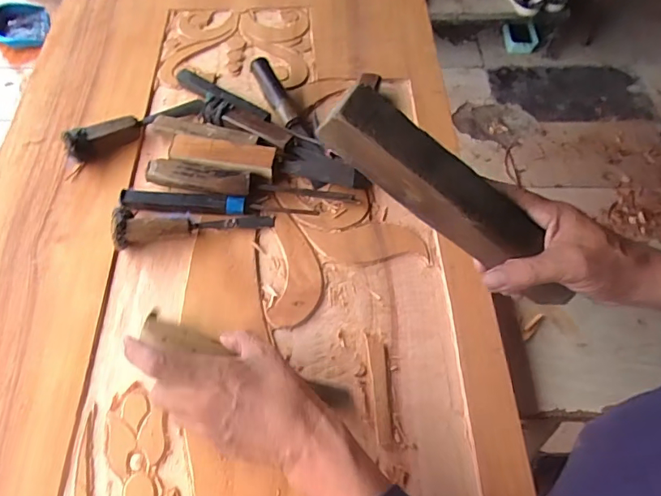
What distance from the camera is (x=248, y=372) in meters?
0.37

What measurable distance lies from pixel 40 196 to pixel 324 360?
0.39 meters

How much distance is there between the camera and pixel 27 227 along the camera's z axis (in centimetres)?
49.9

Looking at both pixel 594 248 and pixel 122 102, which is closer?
pixel 594 248

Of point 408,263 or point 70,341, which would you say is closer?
point 70,341

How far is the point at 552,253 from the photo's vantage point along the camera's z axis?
1.353 feet

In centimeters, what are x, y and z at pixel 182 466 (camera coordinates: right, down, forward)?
(-13.5, 19.7, 41.1)

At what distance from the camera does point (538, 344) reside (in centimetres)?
52.6

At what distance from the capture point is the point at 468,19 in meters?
1.91

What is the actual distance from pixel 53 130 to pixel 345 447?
523 millimetres

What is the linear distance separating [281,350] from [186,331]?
9.8 centimetres

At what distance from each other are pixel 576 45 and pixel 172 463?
86.49 inches

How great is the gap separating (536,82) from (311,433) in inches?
78.17

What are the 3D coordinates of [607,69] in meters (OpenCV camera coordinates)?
(1.073, -0.708, 2.010)

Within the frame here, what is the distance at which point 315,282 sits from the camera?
19.89 inches

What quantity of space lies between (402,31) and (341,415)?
564 millimetres

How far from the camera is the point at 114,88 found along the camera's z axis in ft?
1.98

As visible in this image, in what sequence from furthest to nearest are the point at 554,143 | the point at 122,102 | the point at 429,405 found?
1. the point at 554,143
2. the point at 122,102
3. the point at 429,405

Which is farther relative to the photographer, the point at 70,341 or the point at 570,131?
the point at 570,131

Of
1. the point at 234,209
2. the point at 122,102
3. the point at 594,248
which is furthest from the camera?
the point at 122,102

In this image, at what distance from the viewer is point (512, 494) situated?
0.43 metres

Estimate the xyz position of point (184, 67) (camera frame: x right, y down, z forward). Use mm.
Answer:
(-210, -256, 635)

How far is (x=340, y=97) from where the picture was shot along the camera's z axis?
0.64 m
